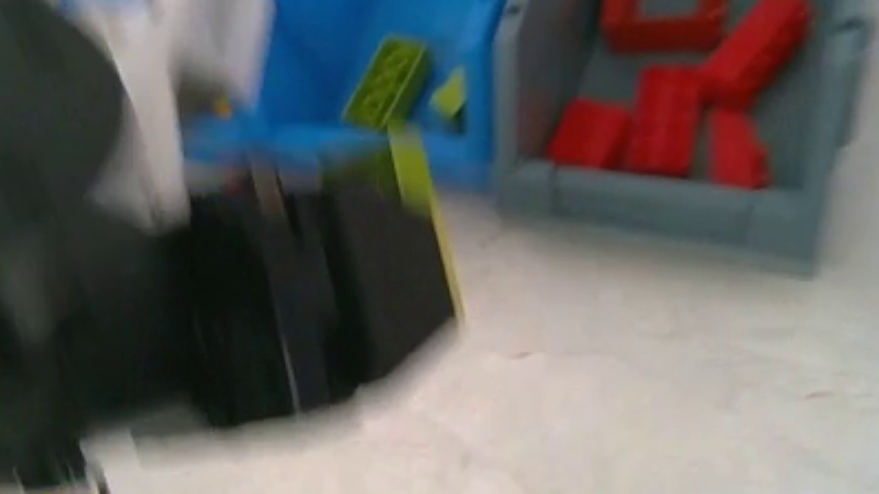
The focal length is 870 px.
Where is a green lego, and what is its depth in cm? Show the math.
Pixel: (395, 78)
Opposite edges: (366, 73), (415, 99)
Size in pixels = √((415 - 366)² + (99 - 73)²) = 55 px
True size ≈ 3.7 cm
Depth = focal length · true size / size in pixels = 870 · 3.7 / 55 = 58.5 cm
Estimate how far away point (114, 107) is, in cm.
12.0
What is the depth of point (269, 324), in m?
0.193
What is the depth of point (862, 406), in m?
0.393
